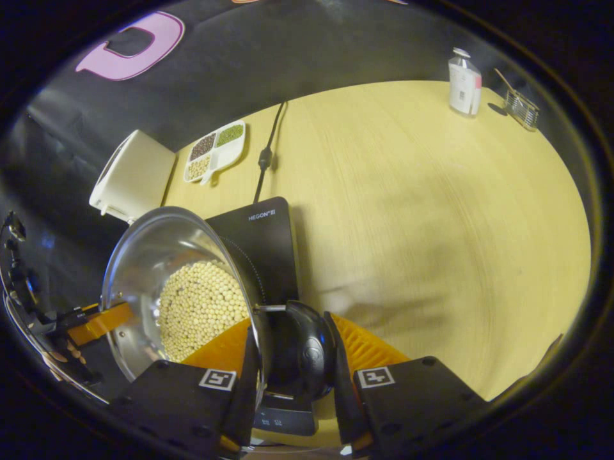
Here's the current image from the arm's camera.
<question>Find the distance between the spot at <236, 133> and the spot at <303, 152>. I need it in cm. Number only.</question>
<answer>17.5</answer>
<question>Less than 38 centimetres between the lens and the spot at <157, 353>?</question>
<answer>Yes</answer>
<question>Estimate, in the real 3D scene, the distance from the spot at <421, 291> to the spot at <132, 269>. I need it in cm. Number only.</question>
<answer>34.8</answer>
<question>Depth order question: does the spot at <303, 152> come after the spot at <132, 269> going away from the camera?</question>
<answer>Yes</answer>
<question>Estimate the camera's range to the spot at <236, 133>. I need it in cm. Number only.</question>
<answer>37.0</answer>
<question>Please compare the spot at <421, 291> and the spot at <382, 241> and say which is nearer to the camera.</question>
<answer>spot at <421, 291></answer>
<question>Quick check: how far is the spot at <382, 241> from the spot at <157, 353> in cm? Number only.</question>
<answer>35.0</answer>
